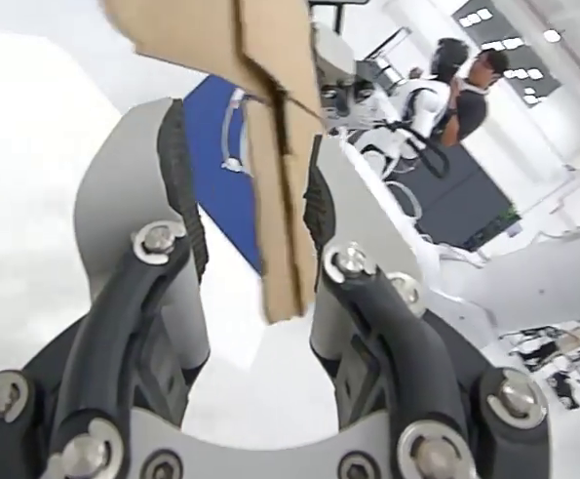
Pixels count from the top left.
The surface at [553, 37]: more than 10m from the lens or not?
Nope.
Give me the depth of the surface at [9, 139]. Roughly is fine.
0.51m.
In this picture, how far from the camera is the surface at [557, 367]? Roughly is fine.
7.11m.
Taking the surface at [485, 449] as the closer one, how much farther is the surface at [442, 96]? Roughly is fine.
2.26m.
